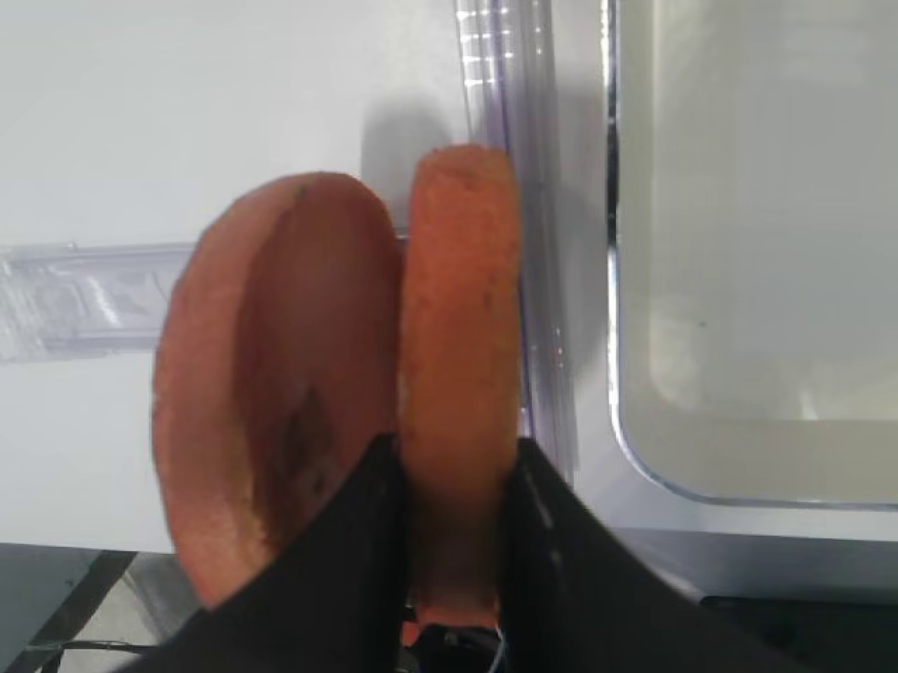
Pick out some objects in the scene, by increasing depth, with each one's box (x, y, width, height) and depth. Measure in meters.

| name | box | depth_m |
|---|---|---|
| orange curved sausage | [153, 174, 250, 433] | 0.116 |
| clear plastic strip | [456, 0, 121, 480] | 0.166 |
| white plastic tray | [609, 0, 289, 508] | 0.175 |
| clear plastic strip | [0, 244, 192, 119] | 0.225 |

